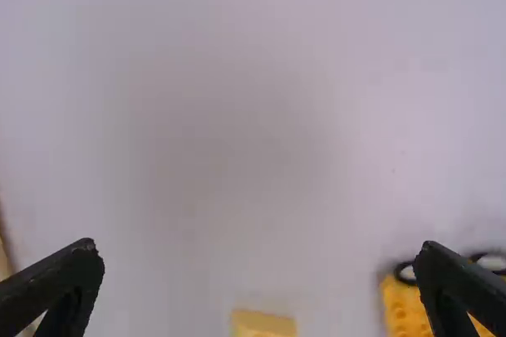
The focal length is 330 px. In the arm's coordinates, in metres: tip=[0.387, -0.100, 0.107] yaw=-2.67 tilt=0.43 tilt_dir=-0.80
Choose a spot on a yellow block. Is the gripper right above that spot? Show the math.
Yellow block: pixel (249, 324)
Where the gripper would land: (282, 181)
Offset right in the picture ~ -0.024 m
Offset up in the picture ~ -0.104 m
Picture right, in the arm's axes = (cos(yaw), sin(yaw)) = (cos(-2.67), sin(-2.67)) = (-0.891, -0.454)
Picture up, in the arm's axes = (-sin(yaw), cos(yaw)) = (0.454, -0.891)
Move = offset right * picture right + offset up * picture up = -0.024 * (-0.891, -0.454) + (-0.104) * (0.454, -0.891) = (-0.026, 0.104) m
New position = tip + move = (0.387, -0.100) + (-0.026, 0.104) = (0.361, 0.004) m
Length of the move = sqrt((-0.026)**2 + 0.104**2) = 0.107 m
Lined up (within 0.02 m)? 0.107 >= 0.02, so no
